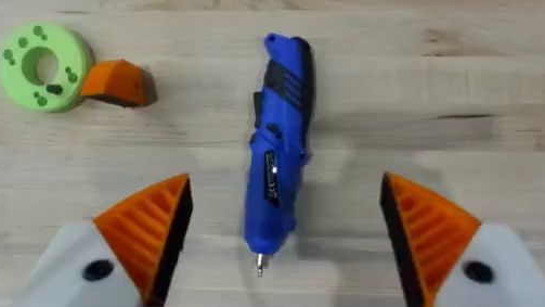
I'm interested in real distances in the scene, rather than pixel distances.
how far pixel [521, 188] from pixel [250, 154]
The vector from pixel [521, 188] to pixel [250, 154] has a length of 26.6 centimetres.
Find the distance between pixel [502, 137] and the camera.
The camera sees pixel [502, 137] at a depth of 38.1 centimetres.
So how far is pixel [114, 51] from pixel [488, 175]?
The straight-line distance between pixel [114, 51] and pixel [488, 175] is 39.1 centimetres.
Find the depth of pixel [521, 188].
The camera depth at pixel [521, 188] is 38.0 centimetres.
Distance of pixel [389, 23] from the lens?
The camera is separated from pixel [389, 23] by 38.8 centimetres.
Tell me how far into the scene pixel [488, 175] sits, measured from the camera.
Along the camera's viewing axis, pixel [488, 175] is 38.2 centimetres out.
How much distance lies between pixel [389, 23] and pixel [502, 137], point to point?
The distance separating pixel [389, 23] and pixel [502, 137] is roughly 15.5 centimetres.
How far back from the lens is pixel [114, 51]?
The distance between the lens and pixel [114, 51] is 40.7 centimetres.
